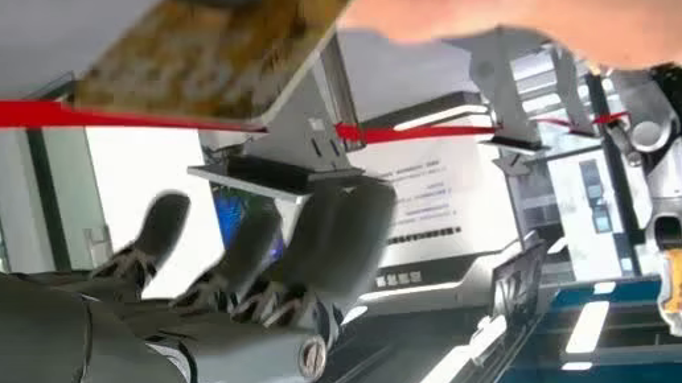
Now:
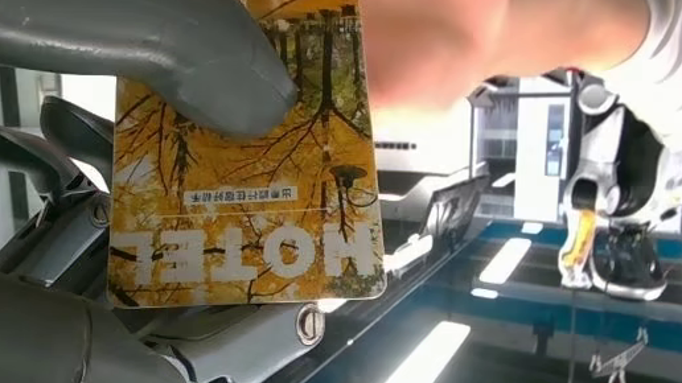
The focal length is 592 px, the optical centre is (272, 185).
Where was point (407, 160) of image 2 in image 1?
[456, 244]
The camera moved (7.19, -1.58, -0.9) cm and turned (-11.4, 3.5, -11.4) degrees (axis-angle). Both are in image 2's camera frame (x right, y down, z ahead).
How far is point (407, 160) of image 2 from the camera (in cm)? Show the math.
Same point in image 1: (456, 244)
Lens distortion: small
Corrected for the turn = (456, 244) rotated by (11.4, -3.5, 11.4) degrees = (413, 158)
Parallax in x = 413 - 407 = 6 px, too small to triangulate
Estimated depth: about 934.8 cm
